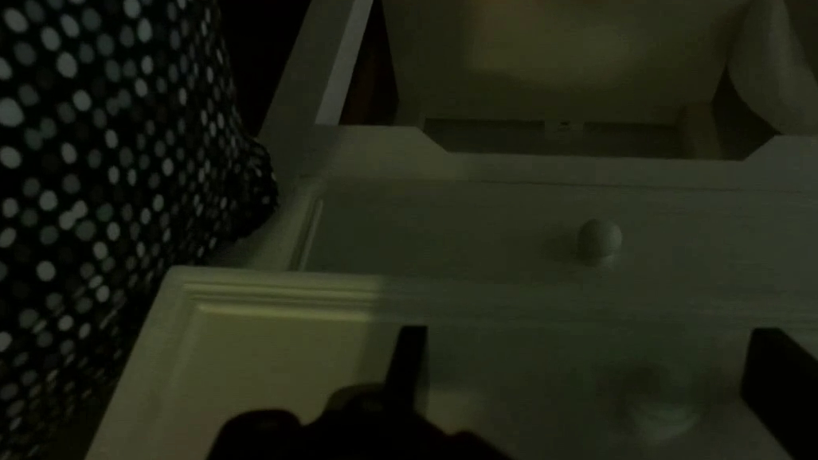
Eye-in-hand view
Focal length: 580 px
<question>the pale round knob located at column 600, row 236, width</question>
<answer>1.9cm</answer>
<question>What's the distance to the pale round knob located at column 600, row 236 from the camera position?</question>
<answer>25.7cm</answer>
